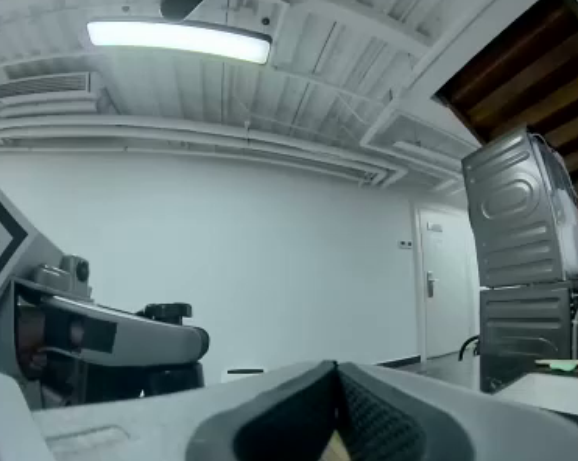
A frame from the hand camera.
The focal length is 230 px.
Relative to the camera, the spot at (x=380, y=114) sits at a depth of 68 inches.
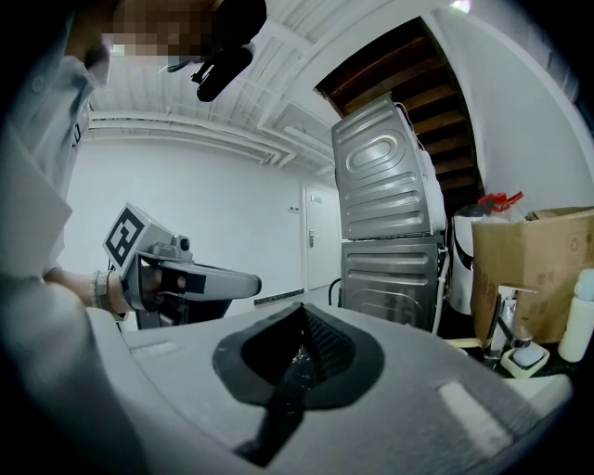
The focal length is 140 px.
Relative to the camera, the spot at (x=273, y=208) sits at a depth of 85 inches.
